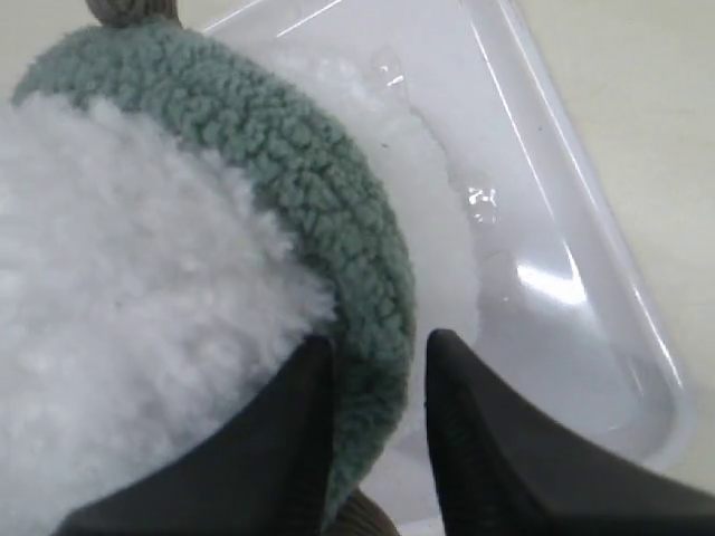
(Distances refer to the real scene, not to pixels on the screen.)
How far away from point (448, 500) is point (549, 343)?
0.155m

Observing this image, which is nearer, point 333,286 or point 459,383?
point 459,383

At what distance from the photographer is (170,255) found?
0.098 metres

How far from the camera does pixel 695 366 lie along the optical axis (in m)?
0.224

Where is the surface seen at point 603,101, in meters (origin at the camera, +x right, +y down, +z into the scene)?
(0.104, -0.061, 0.233)

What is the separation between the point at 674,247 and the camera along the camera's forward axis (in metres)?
0.225

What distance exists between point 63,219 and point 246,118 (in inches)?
1.51

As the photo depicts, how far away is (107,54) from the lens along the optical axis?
0.118 meters

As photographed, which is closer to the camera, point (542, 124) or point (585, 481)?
point (585, 481)

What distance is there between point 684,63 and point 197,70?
20.2 centimetres

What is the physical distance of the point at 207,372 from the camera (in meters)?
0.097

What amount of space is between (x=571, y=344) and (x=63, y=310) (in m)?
0.203

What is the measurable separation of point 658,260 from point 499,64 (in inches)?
4.17

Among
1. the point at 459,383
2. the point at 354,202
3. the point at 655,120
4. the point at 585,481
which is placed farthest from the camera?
the point at 655,120

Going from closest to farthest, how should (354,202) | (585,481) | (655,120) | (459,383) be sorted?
(585,481), (459,383), (354,202), (655,120)

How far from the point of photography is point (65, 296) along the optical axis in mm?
91

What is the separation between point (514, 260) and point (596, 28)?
0.103 metres

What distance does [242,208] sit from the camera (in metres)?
0.106

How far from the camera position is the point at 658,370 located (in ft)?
0.746

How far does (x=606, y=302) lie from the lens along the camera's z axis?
0.759 ft

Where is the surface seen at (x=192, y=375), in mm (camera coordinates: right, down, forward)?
(-28, 23, 96)

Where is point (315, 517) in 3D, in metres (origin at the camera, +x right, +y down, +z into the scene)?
(-0.007, 0.046, 0.094)
